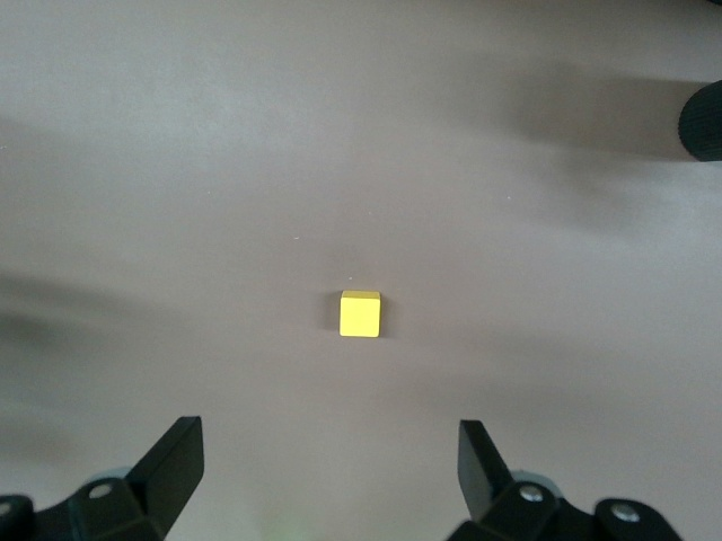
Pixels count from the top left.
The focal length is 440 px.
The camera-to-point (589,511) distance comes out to 24.2 in.
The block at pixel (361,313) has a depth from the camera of 21.7 in.
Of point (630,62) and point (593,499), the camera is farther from point (593,499).
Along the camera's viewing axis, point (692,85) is 21.5 in out.
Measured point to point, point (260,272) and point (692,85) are 23.9 in apart.
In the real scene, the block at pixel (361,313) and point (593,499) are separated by 18.0 in, point to point.
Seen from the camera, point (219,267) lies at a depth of 23.6 in.
